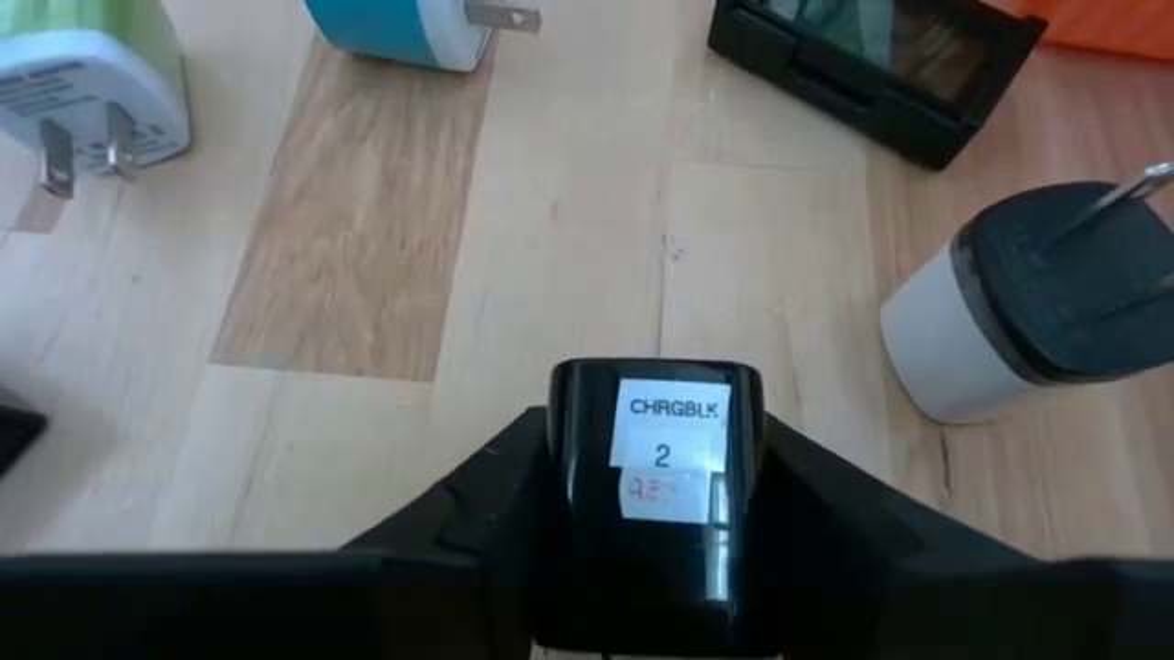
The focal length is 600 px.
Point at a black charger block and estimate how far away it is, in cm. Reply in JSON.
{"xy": [664, 481], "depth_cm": 7.7}
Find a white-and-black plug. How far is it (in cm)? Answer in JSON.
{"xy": [1037, 301], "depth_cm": 8.2}
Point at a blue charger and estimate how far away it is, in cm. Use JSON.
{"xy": [413, 28], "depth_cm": 12.6}
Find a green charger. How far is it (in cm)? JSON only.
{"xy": [77, 90], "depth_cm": 11.3}
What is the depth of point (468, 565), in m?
0.06
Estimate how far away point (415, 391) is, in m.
0.12
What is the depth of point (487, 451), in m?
0.09
